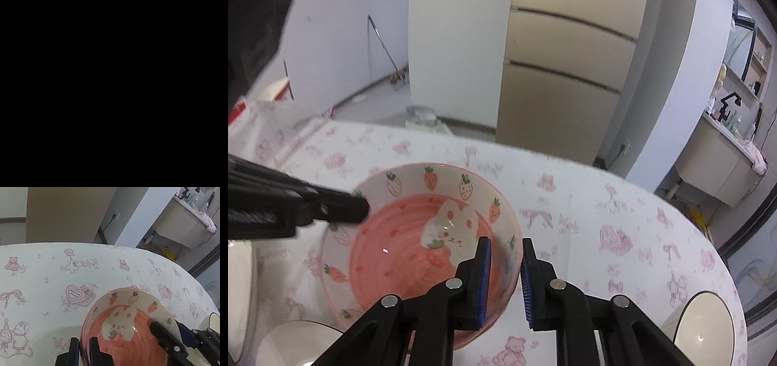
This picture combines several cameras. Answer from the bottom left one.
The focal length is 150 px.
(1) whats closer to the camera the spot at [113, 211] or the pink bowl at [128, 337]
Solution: It's the pink bowl at [128, 337].
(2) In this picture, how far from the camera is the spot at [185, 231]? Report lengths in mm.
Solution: That's 1364 millimeters.
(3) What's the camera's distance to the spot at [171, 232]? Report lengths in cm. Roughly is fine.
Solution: It's roughly 136 centimeters from the lens.
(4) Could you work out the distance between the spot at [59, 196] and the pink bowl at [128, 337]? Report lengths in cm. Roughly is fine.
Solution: Close to 87 centimeters.
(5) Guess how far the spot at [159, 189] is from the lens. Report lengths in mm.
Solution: Its depth is about 931 millimeters.
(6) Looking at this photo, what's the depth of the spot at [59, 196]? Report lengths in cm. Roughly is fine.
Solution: Approximately 75 centimeters.
